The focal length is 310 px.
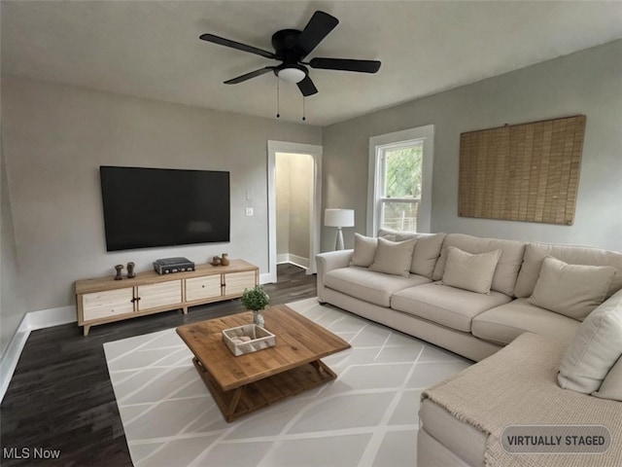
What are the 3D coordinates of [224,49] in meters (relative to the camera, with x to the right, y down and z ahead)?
(-0.69, -1.49, 2.53)

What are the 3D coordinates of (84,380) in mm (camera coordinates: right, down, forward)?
(-1703, 1105, 2352)

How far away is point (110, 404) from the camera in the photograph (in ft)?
6.84

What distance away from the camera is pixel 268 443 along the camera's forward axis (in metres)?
1.74

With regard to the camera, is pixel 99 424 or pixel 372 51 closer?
pixel 99 424

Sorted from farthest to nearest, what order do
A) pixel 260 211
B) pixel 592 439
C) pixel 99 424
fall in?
pixel 260 211 > pixel 99 424 > pixel 592 439

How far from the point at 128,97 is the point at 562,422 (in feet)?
15.0

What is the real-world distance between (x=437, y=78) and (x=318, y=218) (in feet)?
9.63

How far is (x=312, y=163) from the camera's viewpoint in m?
5.50

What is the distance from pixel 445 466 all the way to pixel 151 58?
3.43 metres

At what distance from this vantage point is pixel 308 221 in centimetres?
595

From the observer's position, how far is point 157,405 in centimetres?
207

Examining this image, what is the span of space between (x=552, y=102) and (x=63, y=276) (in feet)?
17.1

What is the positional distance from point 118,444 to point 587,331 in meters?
2.47

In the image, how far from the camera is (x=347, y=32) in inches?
90.7

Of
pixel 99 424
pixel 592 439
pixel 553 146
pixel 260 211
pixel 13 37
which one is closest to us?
pixel 592 439

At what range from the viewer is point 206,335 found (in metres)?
2.26

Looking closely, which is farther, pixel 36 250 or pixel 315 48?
pixel 36 250

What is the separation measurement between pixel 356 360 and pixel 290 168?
14.8 feet

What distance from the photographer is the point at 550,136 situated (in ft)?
9.31

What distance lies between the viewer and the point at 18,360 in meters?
2.64

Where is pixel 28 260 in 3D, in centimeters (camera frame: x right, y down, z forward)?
(-292, 28, 324)
